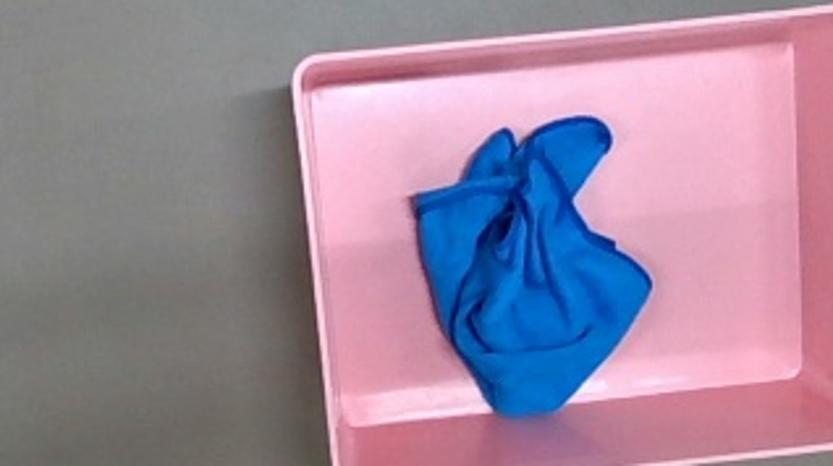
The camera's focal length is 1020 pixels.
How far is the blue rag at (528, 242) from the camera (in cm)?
62.2
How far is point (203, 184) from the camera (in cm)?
61.6
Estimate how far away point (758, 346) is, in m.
0.647
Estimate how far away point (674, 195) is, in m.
0.628
